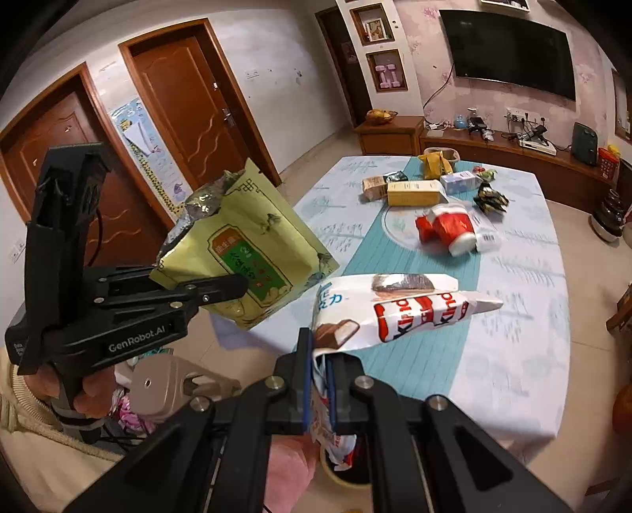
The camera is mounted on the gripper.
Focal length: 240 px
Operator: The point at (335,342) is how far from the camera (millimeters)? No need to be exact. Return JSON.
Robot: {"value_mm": 96}
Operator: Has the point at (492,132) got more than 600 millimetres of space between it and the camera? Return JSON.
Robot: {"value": true}
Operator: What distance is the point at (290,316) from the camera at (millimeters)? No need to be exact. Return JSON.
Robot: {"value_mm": 391}
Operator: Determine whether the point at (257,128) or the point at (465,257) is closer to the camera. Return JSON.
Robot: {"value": "point at (465,257)"}
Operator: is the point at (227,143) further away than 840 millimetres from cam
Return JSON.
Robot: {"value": true}
